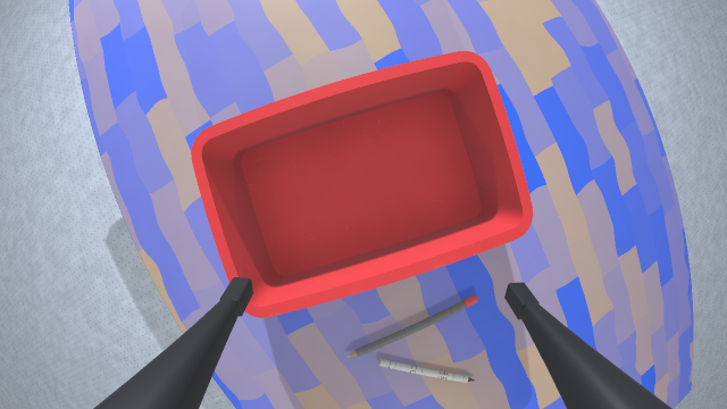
> How far is the bin at pixel (362,182) located from the pen at pixel (415,327), in mm?
137
> Along the viewing direction, how far away is the bin at pixel (362,182), in mm?
277
> Report the depth value at the pen at pixel (415,327). Give it in mm.
280
> Can you measure point (611,22) to point (533,375), in mm?
1612
> Please determine how far apart point (40,286) and point (581,101) are. Give it in mm.
2103
> Find the distance between point (611,22) and the camera. Give it in mm.
1064
> What's the range from the camera to point (688,340), in mm?
302
> Along the viewing direction, how far away is point (581,101), in mm?
280
